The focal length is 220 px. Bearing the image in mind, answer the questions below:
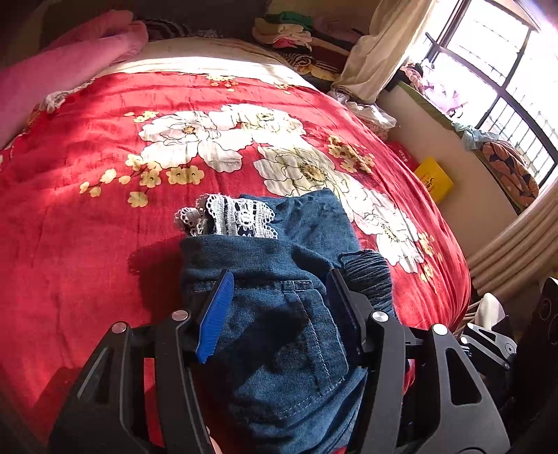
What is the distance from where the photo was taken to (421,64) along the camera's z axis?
1.315 metres

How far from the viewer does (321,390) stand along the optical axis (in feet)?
0.324

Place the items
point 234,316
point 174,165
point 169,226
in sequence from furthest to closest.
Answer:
point 174,165 > point 169,226 > point 234,316

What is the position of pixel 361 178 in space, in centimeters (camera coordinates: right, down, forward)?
(14.5, -7.8, 35.1)

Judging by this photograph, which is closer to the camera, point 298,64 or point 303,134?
point 303,134

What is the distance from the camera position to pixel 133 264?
148 mm

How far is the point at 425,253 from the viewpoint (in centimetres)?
29.3

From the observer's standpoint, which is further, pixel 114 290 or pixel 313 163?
pixel 313 163

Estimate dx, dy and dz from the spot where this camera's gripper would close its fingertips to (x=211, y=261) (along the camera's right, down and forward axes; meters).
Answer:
(-0.043, -0.010, 0.003)

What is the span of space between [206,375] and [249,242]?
0.307ft

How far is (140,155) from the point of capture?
215mm

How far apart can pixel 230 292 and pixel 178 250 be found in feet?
0.290

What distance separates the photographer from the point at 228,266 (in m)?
0.135

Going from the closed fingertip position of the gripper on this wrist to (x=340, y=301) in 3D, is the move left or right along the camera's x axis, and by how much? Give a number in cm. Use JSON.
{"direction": "right", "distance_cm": 2.9}

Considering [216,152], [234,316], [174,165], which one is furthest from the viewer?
[216,152]

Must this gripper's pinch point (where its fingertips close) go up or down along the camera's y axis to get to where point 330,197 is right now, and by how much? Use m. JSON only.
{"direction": "up", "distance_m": 0.063}

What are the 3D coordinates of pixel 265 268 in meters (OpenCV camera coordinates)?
(-0.008, 0.029, 0.136)

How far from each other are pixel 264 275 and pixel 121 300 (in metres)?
0.118

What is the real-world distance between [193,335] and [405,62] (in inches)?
88.83

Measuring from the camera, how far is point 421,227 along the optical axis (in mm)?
334

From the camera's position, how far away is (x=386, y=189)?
35.3 centimetres

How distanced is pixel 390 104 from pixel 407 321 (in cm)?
189.7

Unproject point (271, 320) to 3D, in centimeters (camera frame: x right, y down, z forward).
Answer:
(-0.4, 5.6, 11.6)

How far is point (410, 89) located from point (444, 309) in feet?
6.079

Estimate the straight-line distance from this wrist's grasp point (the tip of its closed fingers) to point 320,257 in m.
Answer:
0.042

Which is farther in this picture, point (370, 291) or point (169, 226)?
point (169, 226)

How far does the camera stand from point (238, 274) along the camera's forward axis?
0.132 metres
